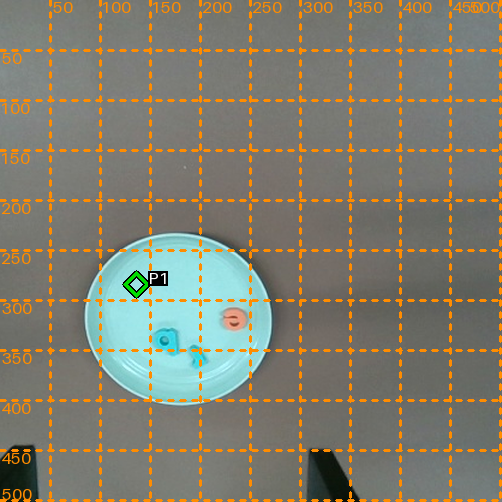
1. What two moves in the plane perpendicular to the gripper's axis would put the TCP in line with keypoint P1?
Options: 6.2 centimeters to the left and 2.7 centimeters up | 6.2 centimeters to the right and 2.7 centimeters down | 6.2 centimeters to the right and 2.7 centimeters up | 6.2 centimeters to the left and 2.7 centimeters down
6.2 centimeters to the left and 2.7 centimeters up
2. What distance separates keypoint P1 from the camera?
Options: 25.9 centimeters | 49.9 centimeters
49.9 centimeters
